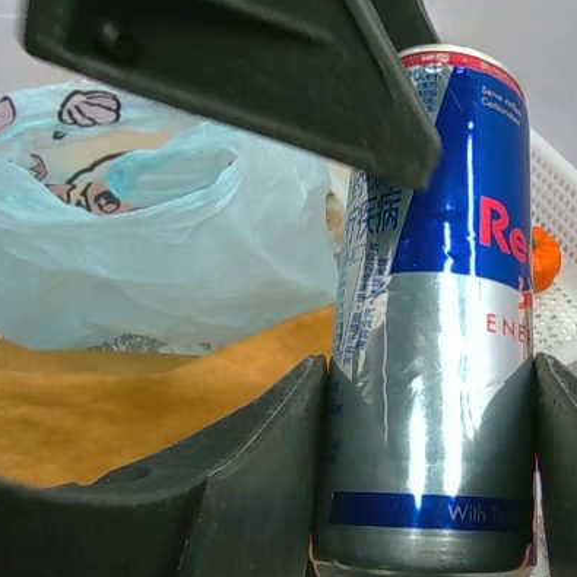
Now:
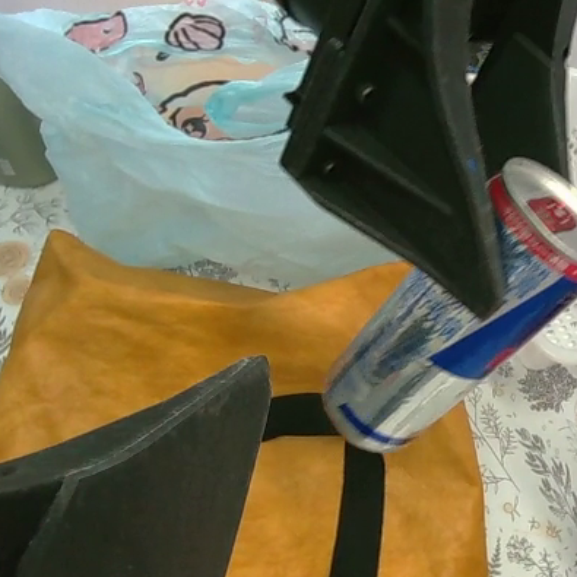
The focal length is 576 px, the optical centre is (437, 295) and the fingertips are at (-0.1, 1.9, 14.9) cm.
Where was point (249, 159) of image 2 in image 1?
[140, 230]
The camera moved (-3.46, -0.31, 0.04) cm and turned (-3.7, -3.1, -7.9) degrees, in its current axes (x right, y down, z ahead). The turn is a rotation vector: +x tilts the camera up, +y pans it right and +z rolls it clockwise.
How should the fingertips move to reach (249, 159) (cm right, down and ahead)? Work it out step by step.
Match in image 1: (140, 230)
Lens distortion: small
Corrected for the turn = (140, 230) rotated by (3.7, 3.1, 7.9) degrees = (189, 157)
Disparity in x = 189 − 249 = -60 px
Pixels from centre = 189 − 437 = -248 px
Depth = (focal length × move right − pixels from centre × move ahead) ÷ disparity = (576 × (-3.46) − (-248) × 0.04) ÷ (-60) = (-1992.96 − (-9.92)) ÷ (-60) = -1983.04 ÷ (-60) = 33.1 cm
Right of the camera = (x − centre x) × depth ÷ focal length = (249 − 437) × 33.1 ÷ 576 = -10.8 cm
Down from the camera = (y − centre y) × depth ÷ focal length = (159 − 295) × 33.1 ÷ 576 = -7.8 cm
From the fingertips = (right, down, depth) − fingertips = (-10.8, -7.8, 33.1) − (-0.1, 1.9, 14.9) = (-10.7, -9.7, 18.2) cm
Between the fingers? no
